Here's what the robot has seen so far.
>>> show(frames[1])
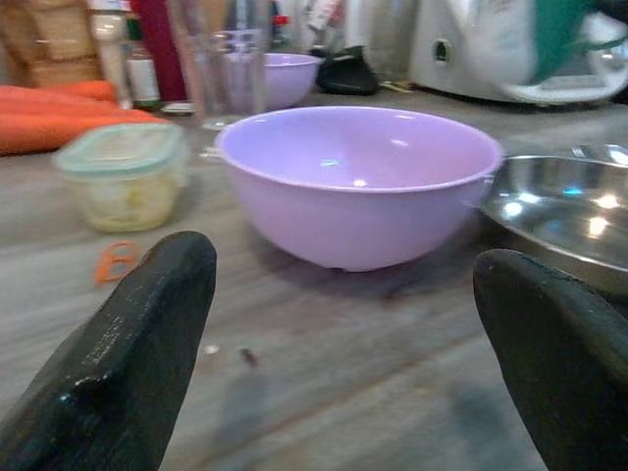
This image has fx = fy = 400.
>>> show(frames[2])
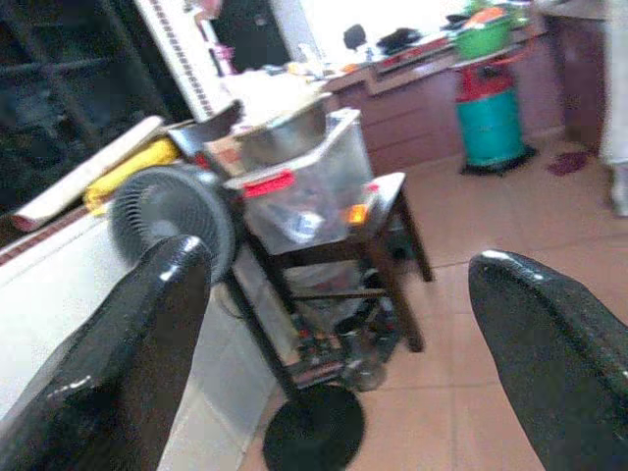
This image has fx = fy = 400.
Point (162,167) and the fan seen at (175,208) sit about 8 centimetres from each other.
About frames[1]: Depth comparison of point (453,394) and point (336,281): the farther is point (336,281).
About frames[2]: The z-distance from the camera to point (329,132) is 105 centimetres.
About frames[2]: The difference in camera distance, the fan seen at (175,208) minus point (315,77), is -28 centimetres.
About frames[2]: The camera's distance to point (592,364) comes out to 6 centimetres.
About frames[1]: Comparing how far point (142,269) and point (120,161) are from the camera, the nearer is point (142,269).
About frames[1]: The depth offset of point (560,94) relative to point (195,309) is 44 centimetres.
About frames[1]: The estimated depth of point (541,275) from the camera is 8 centimetres.
